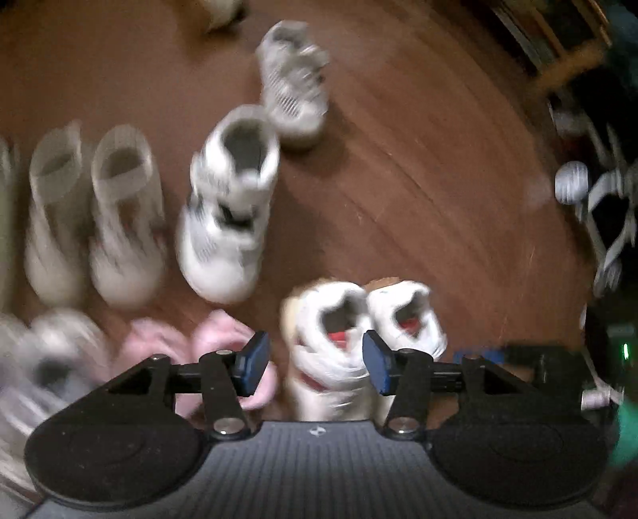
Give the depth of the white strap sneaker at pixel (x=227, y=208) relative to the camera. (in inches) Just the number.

7.9

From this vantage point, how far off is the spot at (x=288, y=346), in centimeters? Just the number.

25.8

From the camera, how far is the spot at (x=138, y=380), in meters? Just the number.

0.078

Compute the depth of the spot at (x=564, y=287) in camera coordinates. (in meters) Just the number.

0.542

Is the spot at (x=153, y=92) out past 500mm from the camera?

no

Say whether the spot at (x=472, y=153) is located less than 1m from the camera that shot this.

yes

